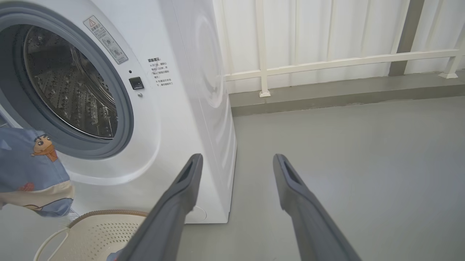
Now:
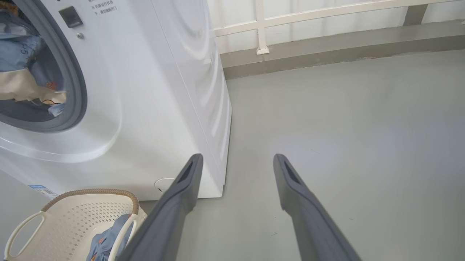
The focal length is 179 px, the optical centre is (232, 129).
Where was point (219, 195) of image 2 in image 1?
[225, 221]
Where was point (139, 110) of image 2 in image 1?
[172, 146]
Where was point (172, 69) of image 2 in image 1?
[200, 118]
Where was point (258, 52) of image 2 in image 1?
[260, 95]
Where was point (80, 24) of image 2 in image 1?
[142, 87]
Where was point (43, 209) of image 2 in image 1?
[68, 226]
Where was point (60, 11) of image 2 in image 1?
[129, 79]
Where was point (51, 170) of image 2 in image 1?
[81, 190]
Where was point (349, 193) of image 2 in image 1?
[339, 223]
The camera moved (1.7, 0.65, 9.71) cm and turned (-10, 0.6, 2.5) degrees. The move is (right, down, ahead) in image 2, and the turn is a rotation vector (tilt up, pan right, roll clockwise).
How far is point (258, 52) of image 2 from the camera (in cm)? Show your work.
Same point in image 1: (260, 95)
Lens distortion: small
With the camera's turn undone = (260, 95) rotated by (10, -0.6, -2.5) degrees = (257, 60)
Parallax in y = 60 − 52 = 8 px, too small to triangulate
Estimated depth ≈ 94.9 cm
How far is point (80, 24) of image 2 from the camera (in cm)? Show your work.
Same point in image 1: (142, 87)
Lens distortion: too large to triangulate
Estimated depth ≈ 21.6 cm
